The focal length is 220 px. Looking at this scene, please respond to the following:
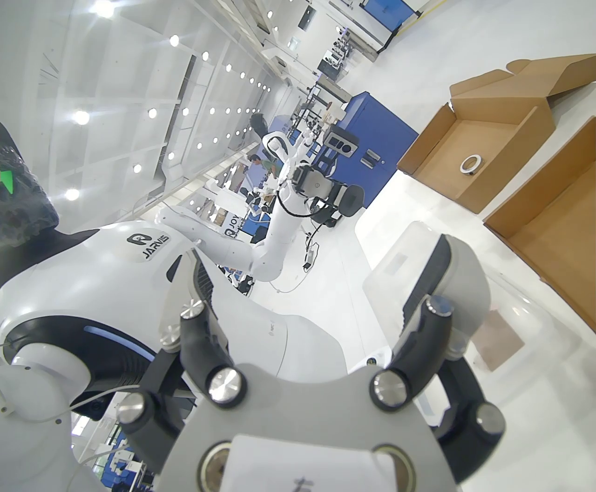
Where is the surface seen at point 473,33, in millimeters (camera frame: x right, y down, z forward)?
(1702, -2036, 2145)

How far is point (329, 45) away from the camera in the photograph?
4.951 m

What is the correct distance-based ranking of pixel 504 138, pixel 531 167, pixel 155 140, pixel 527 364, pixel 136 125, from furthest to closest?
pixel 155 140
pixel 136 125
pixel 504 138
pixel 531 167
pixel 527 364

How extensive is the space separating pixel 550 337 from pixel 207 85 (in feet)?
18.663

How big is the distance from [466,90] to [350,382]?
830mm

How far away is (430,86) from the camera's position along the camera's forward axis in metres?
2.369

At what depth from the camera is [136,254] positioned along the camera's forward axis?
33.3cm

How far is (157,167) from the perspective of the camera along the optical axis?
445.1cm

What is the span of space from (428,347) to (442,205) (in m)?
0.583

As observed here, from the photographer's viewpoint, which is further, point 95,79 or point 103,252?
point 95,79

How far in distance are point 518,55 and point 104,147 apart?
4775 mm

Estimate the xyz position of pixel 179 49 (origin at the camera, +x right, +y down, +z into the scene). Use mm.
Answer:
(-2046, -2938, 3366)

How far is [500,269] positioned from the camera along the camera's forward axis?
37.2cm

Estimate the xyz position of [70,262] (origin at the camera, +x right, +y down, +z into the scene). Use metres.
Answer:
(-0.347, 0.044, 0.296)

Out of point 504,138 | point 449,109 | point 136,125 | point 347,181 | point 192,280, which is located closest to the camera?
point 192,280

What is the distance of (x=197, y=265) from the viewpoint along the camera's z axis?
99mm

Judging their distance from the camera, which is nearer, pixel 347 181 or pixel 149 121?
pixel 347 181

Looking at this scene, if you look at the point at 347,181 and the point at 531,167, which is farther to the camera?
the point at 347,181

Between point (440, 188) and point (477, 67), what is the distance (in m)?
2.134

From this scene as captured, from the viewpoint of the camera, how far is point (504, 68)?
1.582 metres

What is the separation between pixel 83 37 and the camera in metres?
2.052

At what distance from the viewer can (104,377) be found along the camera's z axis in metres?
0.290

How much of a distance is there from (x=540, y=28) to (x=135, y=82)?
14.708 ft
